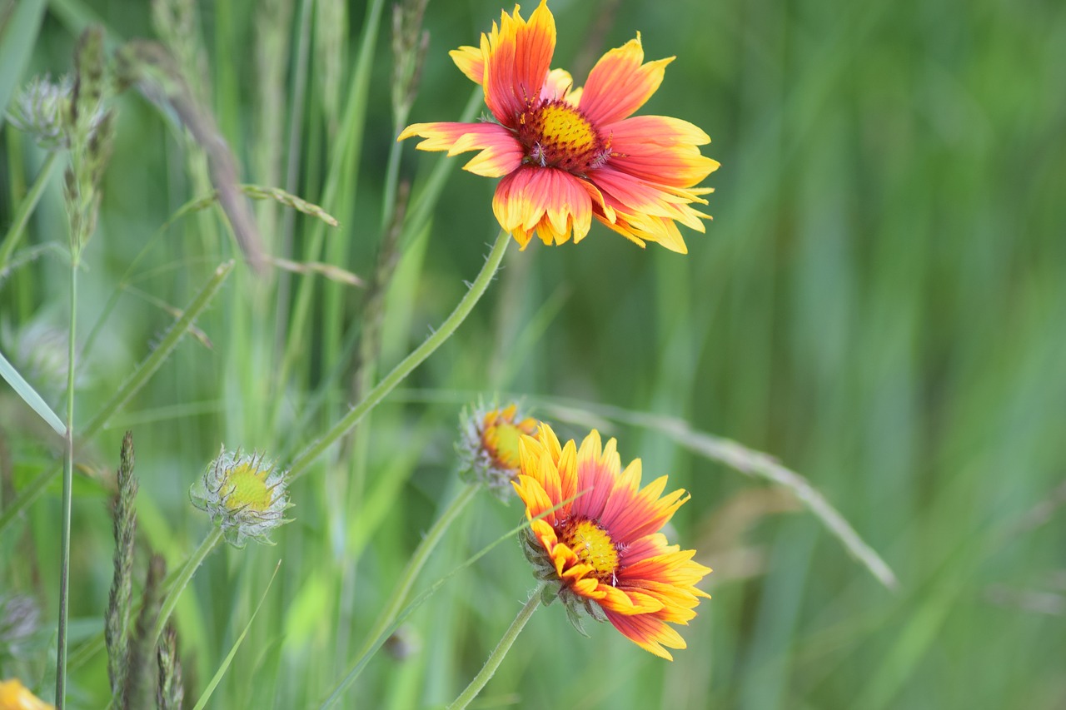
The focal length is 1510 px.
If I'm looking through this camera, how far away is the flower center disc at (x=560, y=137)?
About 32.9 centimeters
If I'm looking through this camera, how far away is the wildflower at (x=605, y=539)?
About 31.8 centimeters
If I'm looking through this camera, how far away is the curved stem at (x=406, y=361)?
About 28.6 centimeters
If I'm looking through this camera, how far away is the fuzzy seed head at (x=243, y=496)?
About 28.7 centimeters
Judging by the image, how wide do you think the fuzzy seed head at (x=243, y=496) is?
About 1.8 centimeters
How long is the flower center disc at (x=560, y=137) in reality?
About 2.1 centimeters
